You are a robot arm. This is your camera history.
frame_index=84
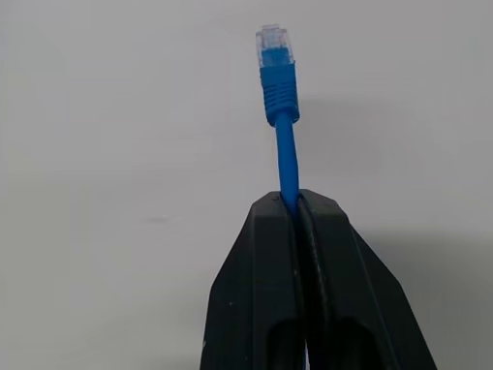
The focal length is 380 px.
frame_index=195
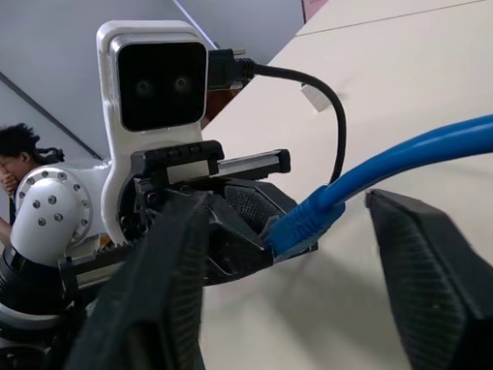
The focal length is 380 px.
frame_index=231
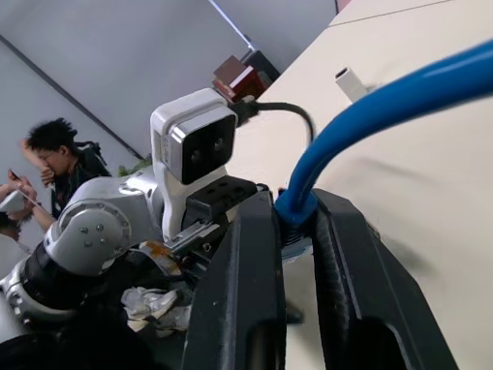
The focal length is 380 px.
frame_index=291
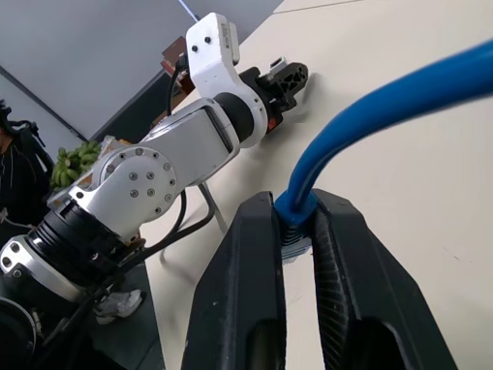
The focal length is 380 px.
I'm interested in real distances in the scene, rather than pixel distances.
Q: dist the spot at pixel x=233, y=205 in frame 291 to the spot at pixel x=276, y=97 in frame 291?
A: Straight line: 108 mm.
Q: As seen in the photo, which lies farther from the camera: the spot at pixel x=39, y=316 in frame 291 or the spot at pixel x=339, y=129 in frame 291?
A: It would be the spot at pixel x=39, y=316 in frame 291.
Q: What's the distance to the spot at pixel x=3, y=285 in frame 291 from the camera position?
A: Maybe 241 mm.
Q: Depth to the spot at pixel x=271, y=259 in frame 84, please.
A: It's about 67 mm away.
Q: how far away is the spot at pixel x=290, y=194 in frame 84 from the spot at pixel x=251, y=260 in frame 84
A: It comes to 25 mm.
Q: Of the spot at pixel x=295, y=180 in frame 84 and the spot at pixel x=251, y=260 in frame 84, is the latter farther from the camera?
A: No
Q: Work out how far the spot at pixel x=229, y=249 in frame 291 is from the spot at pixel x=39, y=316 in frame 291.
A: My estimate is 228 mm.
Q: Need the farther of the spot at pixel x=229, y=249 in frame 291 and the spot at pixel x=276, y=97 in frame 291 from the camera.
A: My answer is the spot at pixel x=276, y=97 in frame 291.
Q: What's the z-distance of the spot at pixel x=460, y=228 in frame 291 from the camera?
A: 189 mm or so.
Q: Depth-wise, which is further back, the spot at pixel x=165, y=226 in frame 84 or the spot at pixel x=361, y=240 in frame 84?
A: The spot at pixel x=165, y=226 in frame 84 is the more distant one.
